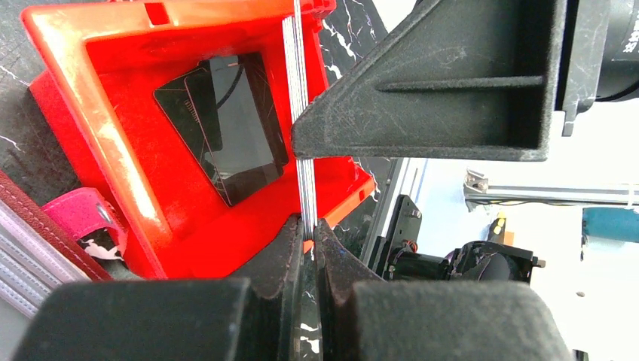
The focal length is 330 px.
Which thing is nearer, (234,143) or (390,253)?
(234,143)

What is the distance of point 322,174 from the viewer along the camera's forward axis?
0.240 metres

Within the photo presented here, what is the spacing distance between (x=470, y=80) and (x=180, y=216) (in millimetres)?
165

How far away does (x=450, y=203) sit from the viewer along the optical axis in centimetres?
58.3

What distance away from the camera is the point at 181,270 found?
11.5 cm

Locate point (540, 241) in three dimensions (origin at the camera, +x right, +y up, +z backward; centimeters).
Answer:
(148.5, -38.1, -210.6)

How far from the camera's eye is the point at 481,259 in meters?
0.327

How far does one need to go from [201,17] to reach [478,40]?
9.6 cm

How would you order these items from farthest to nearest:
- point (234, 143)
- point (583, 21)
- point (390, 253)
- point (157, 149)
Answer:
point (390, 253)
point (234, 143)
point (157, 149)
point (583, 21)

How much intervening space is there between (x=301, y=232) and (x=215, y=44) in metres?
0.102

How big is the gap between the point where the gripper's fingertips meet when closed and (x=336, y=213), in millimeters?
38

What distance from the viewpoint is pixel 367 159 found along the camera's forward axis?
360mm

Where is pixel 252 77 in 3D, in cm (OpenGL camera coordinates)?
(-4.3, 7.6, -23.1)

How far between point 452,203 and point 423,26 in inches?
21.05

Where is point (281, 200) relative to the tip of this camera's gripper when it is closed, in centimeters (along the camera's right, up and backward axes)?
(-1.9, 0.7, -6.5)

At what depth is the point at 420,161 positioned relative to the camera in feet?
1.541

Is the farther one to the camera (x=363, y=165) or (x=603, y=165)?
(x=603, y=165)

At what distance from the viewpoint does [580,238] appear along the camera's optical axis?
203.4 centimetres

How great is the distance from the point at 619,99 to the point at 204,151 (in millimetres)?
211

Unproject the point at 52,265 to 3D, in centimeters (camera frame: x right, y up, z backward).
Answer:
(-10.9, -3.4, -13.4)

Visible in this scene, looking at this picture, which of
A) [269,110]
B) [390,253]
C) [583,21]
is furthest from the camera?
[390,253]

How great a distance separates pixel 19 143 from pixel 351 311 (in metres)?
0.166

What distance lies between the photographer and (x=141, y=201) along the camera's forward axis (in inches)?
4.06

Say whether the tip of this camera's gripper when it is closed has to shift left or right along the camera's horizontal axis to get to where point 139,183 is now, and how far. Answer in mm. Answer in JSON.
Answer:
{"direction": "left", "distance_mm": 53}

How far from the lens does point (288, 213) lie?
195 mm

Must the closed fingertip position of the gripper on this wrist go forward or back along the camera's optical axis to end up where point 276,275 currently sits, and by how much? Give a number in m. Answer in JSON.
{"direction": "back", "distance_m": 0.068}

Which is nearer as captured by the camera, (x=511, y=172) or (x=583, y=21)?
(x=583, y=21)
